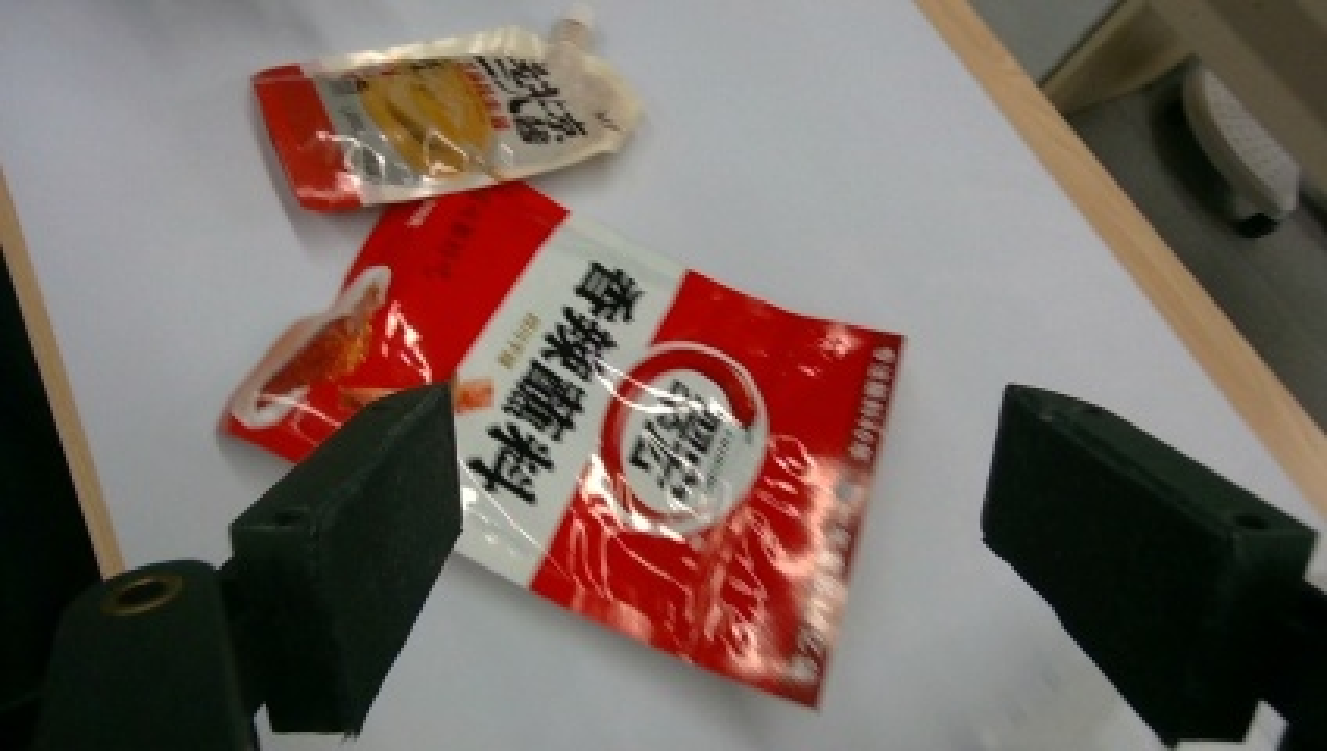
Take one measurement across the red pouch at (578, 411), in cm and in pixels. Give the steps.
True size ~ 21.1 cm
Endpoints: (328, 311), (859, 525)
Size in pixels = sqrt((859 - 328)**2 + (525 - 311)**2) = 573 px
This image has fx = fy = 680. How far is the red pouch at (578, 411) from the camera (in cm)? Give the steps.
Distance from the camera = focal length * true size / size in pixels = 680 * 21.1 / 573 = 25.0 cm
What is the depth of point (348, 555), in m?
0.067
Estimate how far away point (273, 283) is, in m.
0.257
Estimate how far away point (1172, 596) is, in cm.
6.8
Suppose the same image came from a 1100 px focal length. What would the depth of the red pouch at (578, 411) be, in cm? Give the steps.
Distance from the camera = focal length * true size / size in pixels = 1100 * 21.1 / 573 = 40.5 cm
